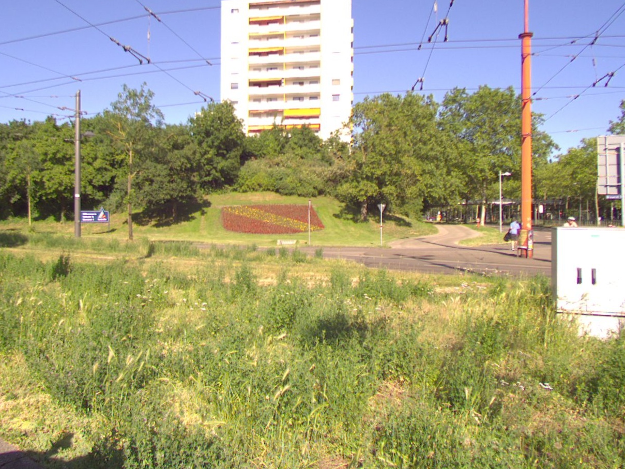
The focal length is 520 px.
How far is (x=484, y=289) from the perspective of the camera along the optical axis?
11870 mm

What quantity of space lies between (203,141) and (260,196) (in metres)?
7.99

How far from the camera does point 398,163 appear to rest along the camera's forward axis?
4683cm

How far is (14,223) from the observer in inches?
2330

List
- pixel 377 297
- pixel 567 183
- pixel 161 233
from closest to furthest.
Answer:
pixel 377 297 → pixel 161 233 → pixel 567 183

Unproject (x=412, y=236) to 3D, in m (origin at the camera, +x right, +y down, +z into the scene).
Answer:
(8.93, 0.08, 48.18)

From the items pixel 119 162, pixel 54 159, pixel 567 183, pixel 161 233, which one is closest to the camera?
pixel 161 233

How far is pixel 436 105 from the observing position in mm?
76854

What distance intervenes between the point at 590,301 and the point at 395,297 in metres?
2.83

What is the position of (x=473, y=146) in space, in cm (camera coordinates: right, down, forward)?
(2377, -1282, 7981)

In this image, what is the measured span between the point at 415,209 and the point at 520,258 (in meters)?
41.8

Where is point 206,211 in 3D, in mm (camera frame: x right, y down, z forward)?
(-10368, -2204, 49424)

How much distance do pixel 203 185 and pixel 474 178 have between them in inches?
1636

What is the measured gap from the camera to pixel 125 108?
2406cm

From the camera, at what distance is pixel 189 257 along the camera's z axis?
61.2 ft

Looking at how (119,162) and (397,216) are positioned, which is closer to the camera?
(119,162)

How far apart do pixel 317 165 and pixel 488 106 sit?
2724 cm

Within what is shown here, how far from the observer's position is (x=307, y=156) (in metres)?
60.0

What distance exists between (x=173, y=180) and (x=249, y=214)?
8118 millimetres

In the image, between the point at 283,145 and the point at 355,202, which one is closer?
the point at 355,202

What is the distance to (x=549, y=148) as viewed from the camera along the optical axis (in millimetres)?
74629

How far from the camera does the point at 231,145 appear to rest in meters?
52.1

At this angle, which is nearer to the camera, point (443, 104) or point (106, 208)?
point (106, 208)
